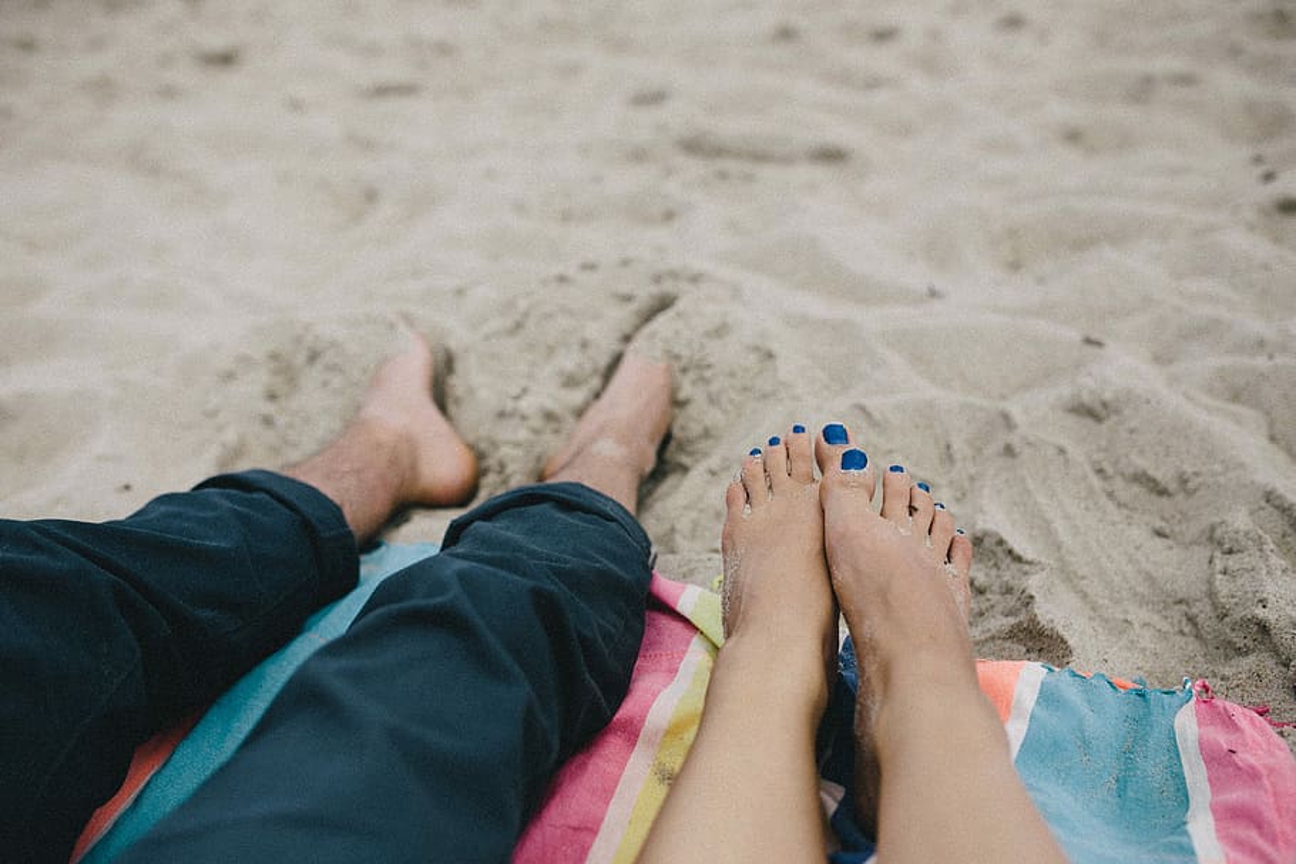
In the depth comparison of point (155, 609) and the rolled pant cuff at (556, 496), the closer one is point (155, 609).
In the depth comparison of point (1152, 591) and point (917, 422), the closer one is point (1152, 591).
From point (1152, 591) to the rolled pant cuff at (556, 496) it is 55.4 cm.
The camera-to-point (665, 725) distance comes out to 68.3 cm.
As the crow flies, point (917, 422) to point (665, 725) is 48.4 cm.
